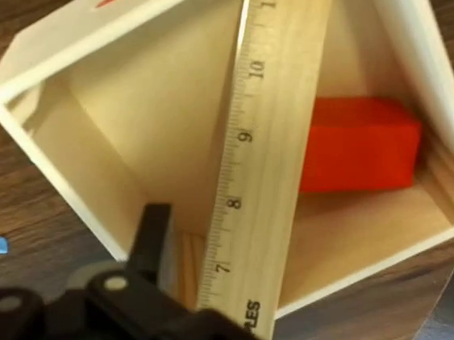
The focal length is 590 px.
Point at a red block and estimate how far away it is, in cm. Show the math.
Pixel: (363, 144)
Edge pixels: (361, 97), (361, 190)
Size in the image = 190 - 97 = 93 px
Physical size ≈ 3.9 cm
Depth = focal length * physical size / size in the image = 590 * 3.9 / 93 = 24.7 cm
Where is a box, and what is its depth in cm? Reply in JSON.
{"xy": [60, 42], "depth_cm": 18.2}
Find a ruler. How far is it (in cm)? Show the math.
Pixel: (261, 152)
Edge pixels: (225, 134), (306, 148)
Size in the image = sqrt((306 - 225)^2 + (148 - 134)^2) = 82 px
Physical size ≈ 3.0 cm
Depth = focal length * physical size / size in the image = 590 * 3.0 / 82 = 21.6 cm
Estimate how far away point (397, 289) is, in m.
0.32
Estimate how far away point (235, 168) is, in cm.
21.9
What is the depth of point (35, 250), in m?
0.28
